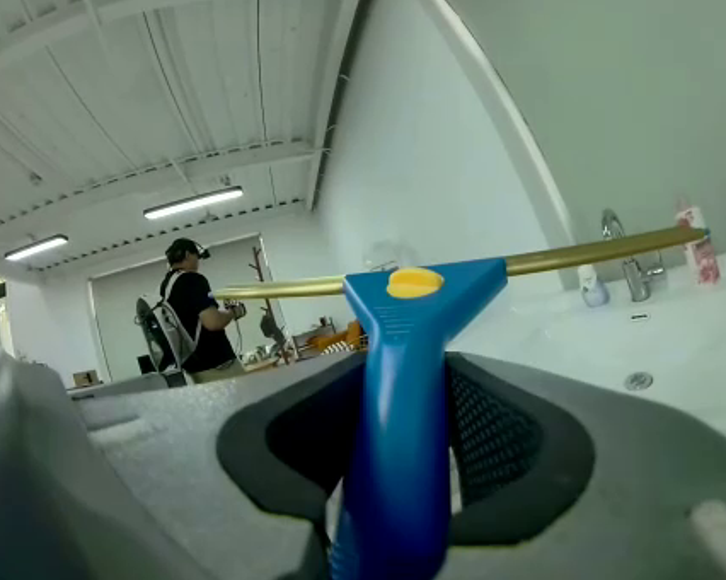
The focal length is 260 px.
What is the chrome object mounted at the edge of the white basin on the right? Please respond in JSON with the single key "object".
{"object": "faucet"}

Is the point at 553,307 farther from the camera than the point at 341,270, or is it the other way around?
the point at 341,270

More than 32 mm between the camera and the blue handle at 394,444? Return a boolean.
true

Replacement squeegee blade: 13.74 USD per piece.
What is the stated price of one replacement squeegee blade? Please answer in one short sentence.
The replacement squeegee blade costs 13.74 USD.

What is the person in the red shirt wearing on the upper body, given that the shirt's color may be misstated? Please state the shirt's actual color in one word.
Black

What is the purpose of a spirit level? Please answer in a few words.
Checking whether surfaces are level.

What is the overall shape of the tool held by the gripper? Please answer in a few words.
Like a letter T.

